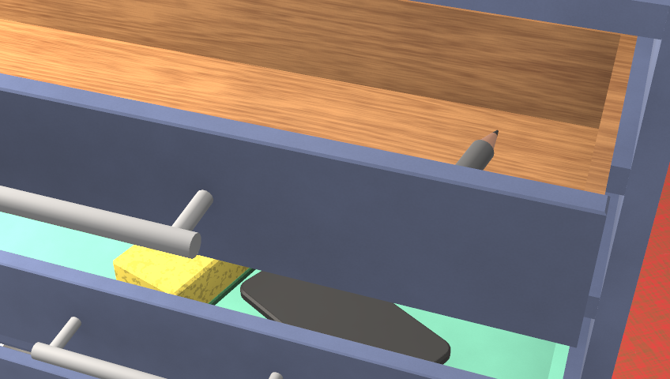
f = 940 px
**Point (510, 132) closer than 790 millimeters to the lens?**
yes

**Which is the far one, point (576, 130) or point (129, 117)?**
point (576, 130)

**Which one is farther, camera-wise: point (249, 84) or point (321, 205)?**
point (249, 84)

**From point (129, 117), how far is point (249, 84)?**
about 158 millimeters

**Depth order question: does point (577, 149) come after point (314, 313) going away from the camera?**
no

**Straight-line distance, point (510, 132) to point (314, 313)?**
about 212 millimeters

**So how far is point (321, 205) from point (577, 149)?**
about 172 millimeters

